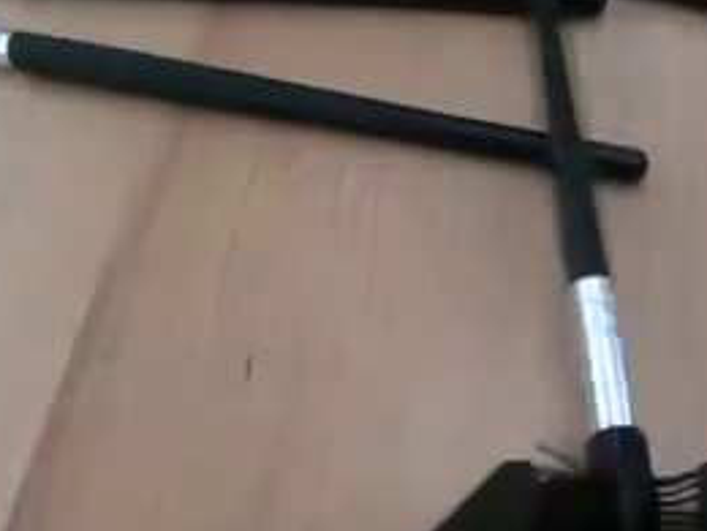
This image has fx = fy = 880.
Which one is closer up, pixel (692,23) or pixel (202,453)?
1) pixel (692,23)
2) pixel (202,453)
2) pixel (202,453)
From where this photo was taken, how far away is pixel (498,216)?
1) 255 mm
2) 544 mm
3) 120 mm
3) 120 mm
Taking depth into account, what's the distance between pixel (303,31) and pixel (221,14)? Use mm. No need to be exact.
13 mm.
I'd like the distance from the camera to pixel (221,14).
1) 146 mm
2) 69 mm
1) 146 mm
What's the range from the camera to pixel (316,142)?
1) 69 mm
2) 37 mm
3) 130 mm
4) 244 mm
3) 130 mm
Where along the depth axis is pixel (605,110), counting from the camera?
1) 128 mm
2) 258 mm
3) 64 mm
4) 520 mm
1) 128 mm
